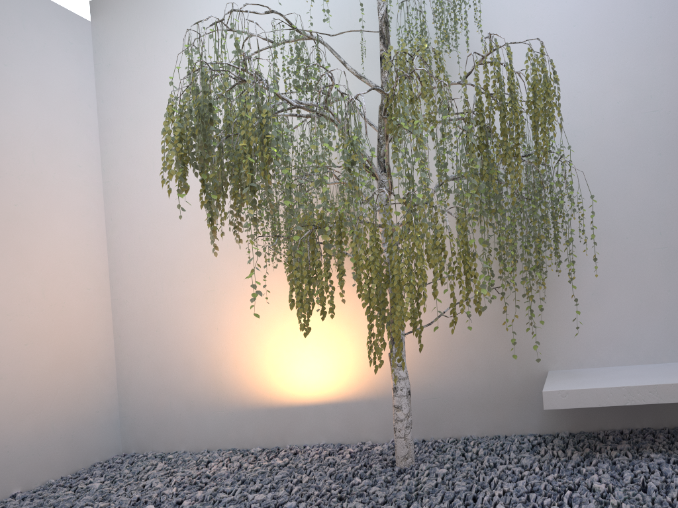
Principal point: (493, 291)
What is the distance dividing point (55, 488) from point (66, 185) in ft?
6.59

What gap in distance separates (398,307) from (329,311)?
441mm

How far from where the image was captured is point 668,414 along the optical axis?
358cm

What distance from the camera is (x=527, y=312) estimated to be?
12.1 feet

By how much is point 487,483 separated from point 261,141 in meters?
1.96

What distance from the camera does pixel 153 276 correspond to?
409cm

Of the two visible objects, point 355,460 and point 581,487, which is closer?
point 581,487

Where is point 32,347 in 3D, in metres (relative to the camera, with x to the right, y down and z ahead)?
(-2.93, 0.35, 3.52)

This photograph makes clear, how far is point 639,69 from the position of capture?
3568 mm

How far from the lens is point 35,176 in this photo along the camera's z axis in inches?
143

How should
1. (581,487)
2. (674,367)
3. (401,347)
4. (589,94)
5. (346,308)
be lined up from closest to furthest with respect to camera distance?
(401,347) → (581,487) → (674,367) → (589,94) → (346,308)

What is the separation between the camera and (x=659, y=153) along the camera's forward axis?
356 centimetres

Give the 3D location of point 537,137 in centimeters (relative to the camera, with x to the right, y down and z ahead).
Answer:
(19, -78, 281)

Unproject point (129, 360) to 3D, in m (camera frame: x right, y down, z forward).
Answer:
(-2.71, 0.51, 4.13)

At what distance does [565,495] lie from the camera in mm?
2565

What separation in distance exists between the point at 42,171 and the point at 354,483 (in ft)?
9.79

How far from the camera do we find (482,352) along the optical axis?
3745 mm

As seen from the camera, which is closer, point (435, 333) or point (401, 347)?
point (401, 347)

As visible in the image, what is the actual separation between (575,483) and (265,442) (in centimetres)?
239

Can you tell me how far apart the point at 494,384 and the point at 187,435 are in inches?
90.6

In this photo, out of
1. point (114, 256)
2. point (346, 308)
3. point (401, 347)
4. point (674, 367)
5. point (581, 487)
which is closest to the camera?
point (401, 347)

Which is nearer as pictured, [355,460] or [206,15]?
[355,460]

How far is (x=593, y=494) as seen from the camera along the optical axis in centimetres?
258
